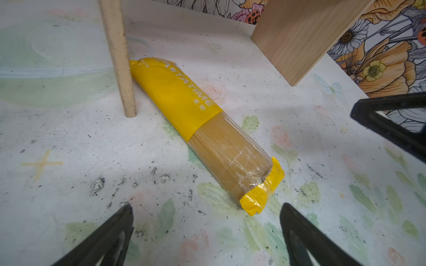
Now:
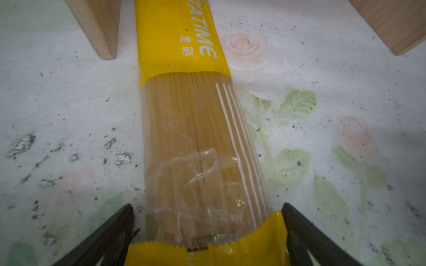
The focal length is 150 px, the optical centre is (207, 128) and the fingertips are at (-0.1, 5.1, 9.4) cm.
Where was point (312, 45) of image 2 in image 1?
[250, 87]
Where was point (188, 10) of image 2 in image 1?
[183, 82]
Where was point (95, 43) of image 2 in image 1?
[128, 109]
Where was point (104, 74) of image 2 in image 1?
[133, 127]
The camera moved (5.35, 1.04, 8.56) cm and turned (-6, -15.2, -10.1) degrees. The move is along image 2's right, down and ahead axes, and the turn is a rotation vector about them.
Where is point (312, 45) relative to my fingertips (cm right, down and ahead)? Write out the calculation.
Match in image 1: (250, 87)
Lens distortion: small
Corrected for the turn = (250, 87) rotated by (6, 15.2, 10.1) degrees = (310, 76)
Disparity in y = 76 − 45 = 31 px
Pixels from centre = 76 − 128 = -52 px
Depth = (focal length × move down − pixels from centre × move ahead) ÷ disparity = (150 × 1.04 − (-52) × 8.56) ÷ 31 = (156 − (-445.12)) ÷ 31 = 601.12 ÷ 31 = 19.4 cm
Right of the camera ≈ 13.6 cm
Down from the camera ≈ -10.0 cm
Offset = (right, down, depth) − fingertips = (13.6, -10.0, 19.4) − (-0.1, 5.1, 9.4) = (13.7, -15.1, 10.0) cm
Between the fingers? no
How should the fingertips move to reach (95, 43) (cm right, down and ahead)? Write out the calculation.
Match in image 1: (128, 109)
Lens distortion: small
Corrected for the turn = (128, 109) rotated by (6, 15.2, 10.1) degrees = (178, 86)
Disparity in x = 178 − 95 = 83 px
Pixels from centre = 178 − 207 = -29 px
Depth = (focal length × move right − pixels from centre × move ahead) ÷ disparity = (150 × 5.35 − (-29) × 8.56) ÷ 83 = (802.5 − (-248.24)) ÷ 83 = 1050.74 ÷ 83 = 12.7 cm
Right of the camera ≈ -9.6 cm
Down from the camera ≈ -6.8 cm
Offset = (right, down, depth) − fingertips = (-9.6, -6.8, 12.7) − (-0.1, 5.1, 9.4) = (-9.5, -11.9, 3.3) cm
Between the fingers? no
